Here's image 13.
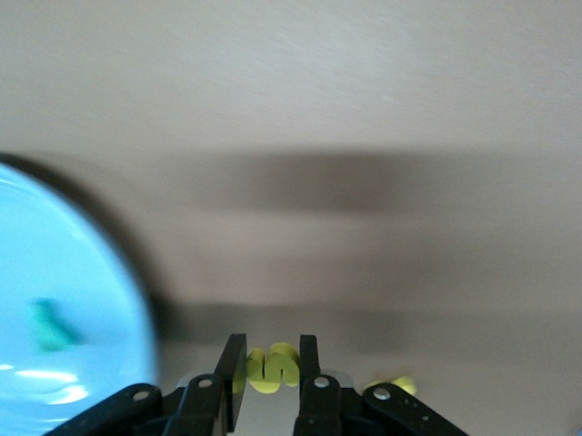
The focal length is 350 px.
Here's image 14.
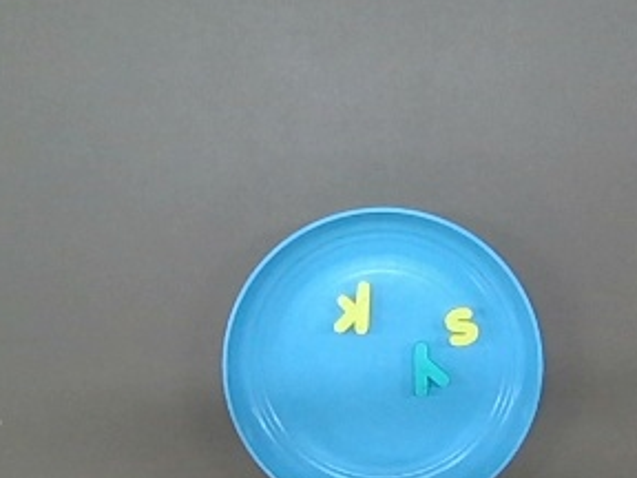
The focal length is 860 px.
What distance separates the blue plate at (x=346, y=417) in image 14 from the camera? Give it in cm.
The distance from the camera to the blue plate at (x=346, y=417) in image 14 is 54.3 cm.
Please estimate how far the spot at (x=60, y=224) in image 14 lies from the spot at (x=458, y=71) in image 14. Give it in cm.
The segment joining the spot at (x=60, y=224) in image 14 and the spot at (x=458, y=71) in image 14 has a length of 26.9 cm.
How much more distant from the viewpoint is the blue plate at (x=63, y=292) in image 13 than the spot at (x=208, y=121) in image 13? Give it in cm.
Taking the spot at (x=208, y=121) in image 13 as the reference, the blue plate at (x=63, y=292) in image 13 is farther away by 2.6 cm.
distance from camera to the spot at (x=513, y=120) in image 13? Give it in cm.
The distance between the camera and the spot at (x=513, y=120) in image 13 comes out to 15.6 cm.
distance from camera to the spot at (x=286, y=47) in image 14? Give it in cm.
The spot at (x=286, y=47) in image 14 has a depth from the camera of 54.5 cm.
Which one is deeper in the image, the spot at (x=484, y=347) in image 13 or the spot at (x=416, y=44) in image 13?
Of the spot at (x=416, y=44) in image 13 and the spot at (x=484, y=347) in image 13, the more remote from the camera is the spot at (x=484, y=347) in image 13.
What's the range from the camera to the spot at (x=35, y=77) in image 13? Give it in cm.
From the look of it, the spot at (x=35, y=77) in image 13 is 16.9 cm from the camera.
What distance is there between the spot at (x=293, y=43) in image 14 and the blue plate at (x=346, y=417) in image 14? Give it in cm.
The distance from the spot at (x=293, y=43) in image 14 to the blue plate at (x=346, y=417) in image 14 is 23.7 cm.
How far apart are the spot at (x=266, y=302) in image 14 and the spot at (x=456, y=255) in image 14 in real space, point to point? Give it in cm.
Measured in 3D, the distance from the spot at (x=266, y=302) in image 14 to the spot at (x=456, y=255) in image 14 is 12.2 cm.
